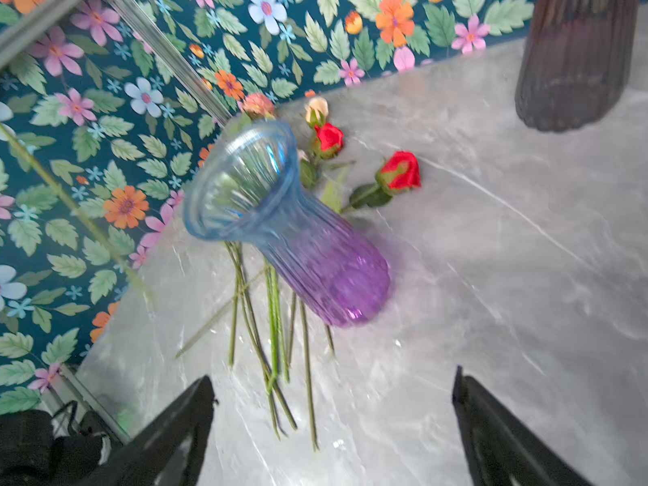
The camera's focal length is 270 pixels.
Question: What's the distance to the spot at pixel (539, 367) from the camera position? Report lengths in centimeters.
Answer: 23.5 cm.

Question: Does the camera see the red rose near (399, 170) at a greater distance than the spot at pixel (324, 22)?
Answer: No.

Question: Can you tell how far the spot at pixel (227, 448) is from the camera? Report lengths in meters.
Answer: 0.349 m.

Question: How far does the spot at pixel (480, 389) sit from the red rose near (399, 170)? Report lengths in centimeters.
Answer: 31.0 cm.

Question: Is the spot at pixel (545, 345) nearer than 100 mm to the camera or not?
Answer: No.

